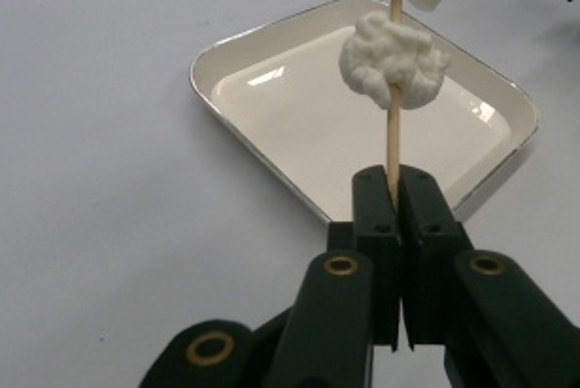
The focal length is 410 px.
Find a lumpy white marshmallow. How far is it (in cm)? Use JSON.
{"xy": [390, 55], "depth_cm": 10.2}
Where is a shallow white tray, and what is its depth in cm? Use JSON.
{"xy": [269, 84], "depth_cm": 22.9}
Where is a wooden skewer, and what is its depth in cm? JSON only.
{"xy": [395, 93], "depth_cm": 10.5}
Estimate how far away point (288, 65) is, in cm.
24.3
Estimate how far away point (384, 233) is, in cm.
7.8
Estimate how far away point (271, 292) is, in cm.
15.8
